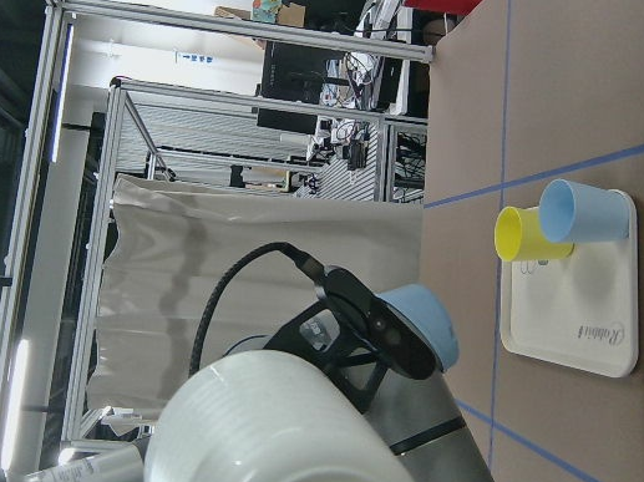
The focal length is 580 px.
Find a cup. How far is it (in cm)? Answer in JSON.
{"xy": [520, 239], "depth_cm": 76.4}
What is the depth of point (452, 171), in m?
1.243
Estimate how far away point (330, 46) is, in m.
1.410
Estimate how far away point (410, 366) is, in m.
0.384
